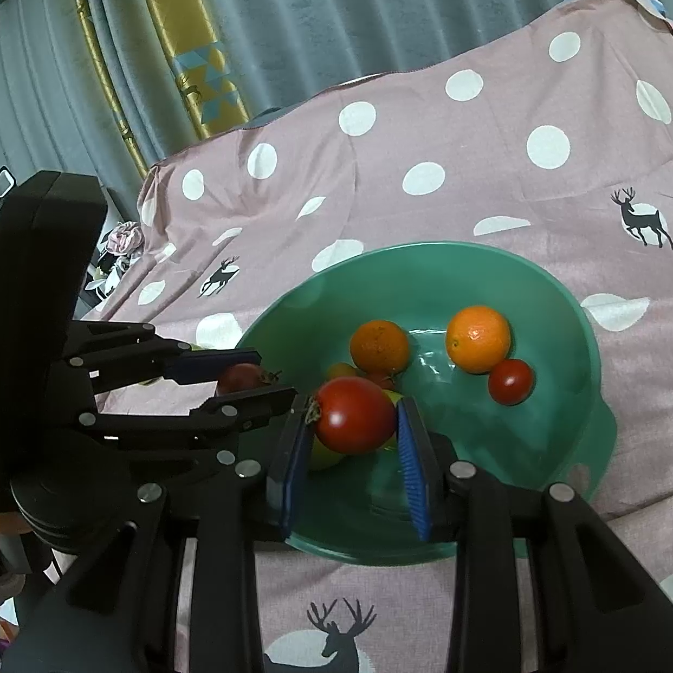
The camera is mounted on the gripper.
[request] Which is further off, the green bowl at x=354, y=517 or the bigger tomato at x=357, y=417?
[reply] the green bowl
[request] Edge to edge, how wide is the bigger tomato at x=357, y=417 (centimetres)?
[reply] I'd put it at 2.5 cm.
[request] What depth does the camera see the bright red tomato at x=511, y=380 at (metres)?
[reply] The depth is 0.188 m.
